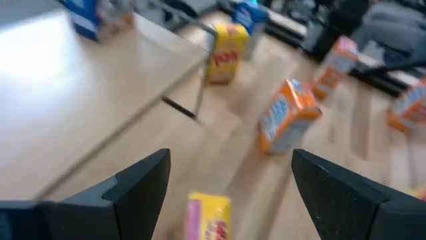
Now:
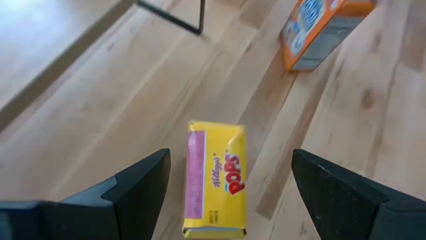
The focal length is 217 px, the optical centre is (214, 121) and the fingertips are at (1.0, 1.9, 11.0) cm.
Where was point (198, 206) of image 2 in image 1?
out of view
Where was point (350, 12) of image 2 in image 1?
[305, 116]
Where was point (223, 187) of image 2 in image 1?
out of view
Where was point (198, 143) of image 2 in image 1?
[195, 210]
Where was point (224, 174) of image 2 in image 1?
[215, 235]
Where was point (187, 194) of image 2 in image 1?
out of view
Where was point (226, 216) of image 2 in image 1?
out of view
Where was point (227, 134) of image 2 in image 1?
[218, 203]
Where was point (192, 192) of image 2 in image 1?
out of view
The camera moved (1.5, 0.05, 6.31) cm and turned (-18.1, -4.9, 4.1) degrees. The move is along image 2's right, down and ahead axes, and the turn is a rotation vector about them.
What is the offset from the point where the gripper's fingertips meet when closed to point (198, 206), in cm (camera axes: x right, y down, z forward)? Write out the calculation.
Match in image 1: out of view, so can't triangulate
Depth ≈ 12.6 cm
Right of the camera = (x − centre x) × depth ÷ focal length = (198 − 214) × 12.6 ÷ 217 = -0.9 cm
Down from the camera = (y − centre y) × depth ÷ focal length = (206 − 121) × 12.6 ÷ 217 = 4.9 cm
From the fingertips = (right, down, depth) − fingertips = (-0.9, 4.9, 12.6) − (1.0, 1.9, 11.0) = (-1.9, 3.0, 1.6) cm
If I closed now, would that point be between the fingertips? no
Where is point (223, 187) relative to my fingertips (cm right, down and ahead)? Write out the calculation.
Match in image 1: out of view, so can't triangulate
Depth ≈ 13.2 cm
Right of the camera = (x − centre x) × depth ÷ focal length = (223 − 214) × 13.2 ÷ 217 = 0.5 cm
Down from the camera = (y − centre y) × depth ÷ focal length = (187 − 121) × 13.2 ÷ 217 = 4.0 cm
From the fingertips = (right, down, depth) − fingertips = (0.5, 4.0, 13.2) − (1.0, 1.9, 11.0) = (-0.5, 2.1, 2.2) cm
If I closed now, would that point be between the fingertips? no
